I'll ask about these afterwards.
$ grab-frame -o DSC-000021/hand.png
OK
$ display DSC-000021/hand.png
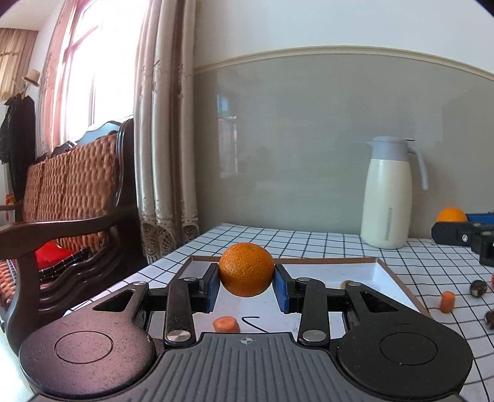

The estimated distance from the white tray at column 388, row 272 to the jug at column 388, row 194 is 0.231 m.
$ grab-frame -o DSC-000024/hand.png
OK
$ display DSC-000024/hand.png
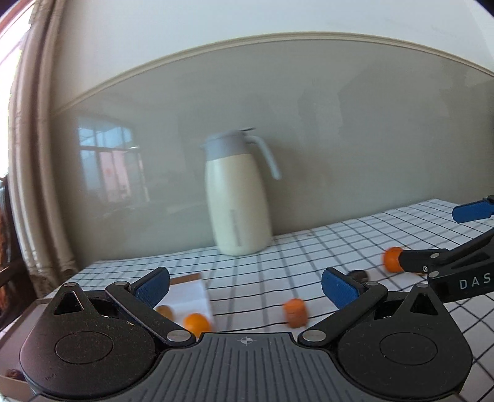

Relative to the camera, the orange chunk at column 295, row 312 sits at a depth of 0.240 m.
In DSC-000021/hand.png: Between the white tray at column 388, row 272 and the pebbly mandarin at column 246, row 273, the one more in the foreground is the pebbly mandarin.
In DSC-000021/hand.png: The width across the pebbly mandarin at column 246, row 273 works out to 0.034 m.
